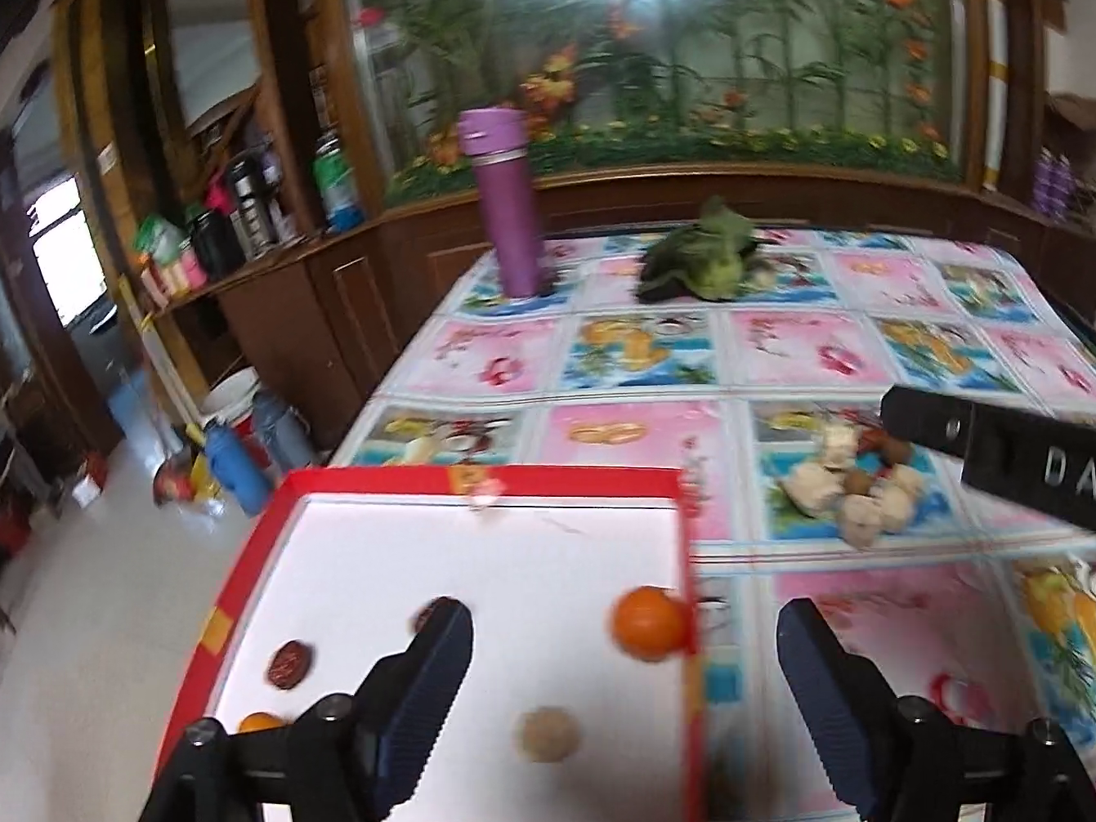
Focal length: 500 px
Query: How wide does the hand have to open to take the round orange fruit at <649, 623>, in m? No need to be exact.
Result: 0.04
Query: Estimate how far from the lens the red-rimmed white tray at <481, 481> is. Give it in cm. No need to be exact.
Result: 28
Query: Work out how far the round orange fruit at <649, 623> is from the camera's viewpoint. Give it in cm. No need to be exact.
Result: 21
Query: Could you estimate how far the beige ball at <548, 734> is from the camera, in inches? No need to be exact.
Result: 7
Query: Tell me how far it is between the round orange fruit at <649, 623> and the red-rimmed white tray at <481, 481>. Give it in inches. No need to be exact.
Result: 5
